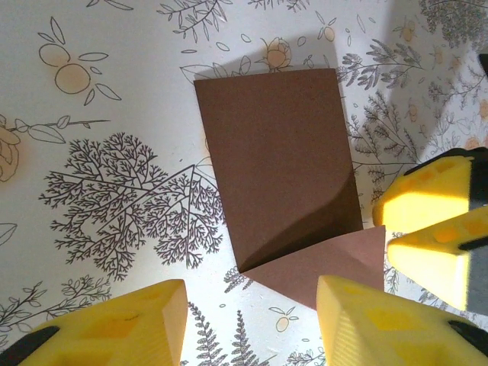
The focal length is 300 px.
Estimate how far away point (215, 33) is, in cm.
14.8
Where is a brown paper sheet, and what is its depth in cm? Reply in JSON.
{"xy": [275, 126], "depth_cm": 16.5}
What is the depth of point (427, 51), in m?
0.248
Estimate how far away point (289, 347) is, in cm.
16.7
